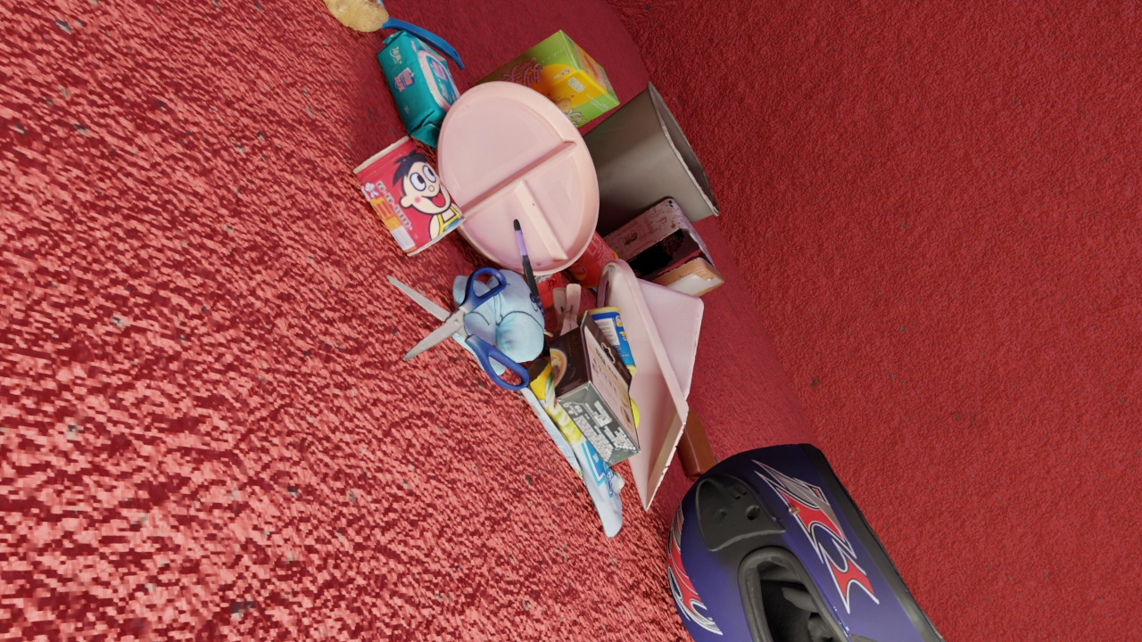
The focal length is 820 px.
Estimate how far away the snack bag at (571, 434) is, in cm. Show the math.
Edge pixels: (537, 359), (622, 524)
True span ≈ 20.2 cm
Apparent span = √((622 − 537)² + (524 − 359)²) = 186 px
Distance = focal length × true span / apparent span = 820 × 20.2 / 186 = 89.1 cm
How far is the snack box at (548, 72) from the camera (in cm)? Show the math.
Edge pixels: (479, 84), (562, 32)
True span ≈ 15.1 cm
Apparent span = √((562 − 479)² + (84 − 32)²) = 98 px
Distance = focal length × true span / apparent span = 820 × 15.1 / 98 = 126.3 cm
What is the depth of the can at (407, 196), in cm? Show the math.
Edge pixels: (380, 151), (440, 240)
True span ≈ 10.0 cm
Apparent span = √((440 − 380)² + (240 − 151)²) = 107 px
Distance = focal length × true span / apparent span = 820 × 10.0 / 107 = 76.6 cm
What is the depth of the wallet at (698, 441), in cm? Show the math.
Edge pixels: (688, 411), (712, 466)
True span ≈ 9.8 cm
Apparent span = √((712 − 688)² + (466 − 411)²) = 60 px
Distance = focal length × true span / apparent span = 820 × 9.8 / 60 = 133.9 cm
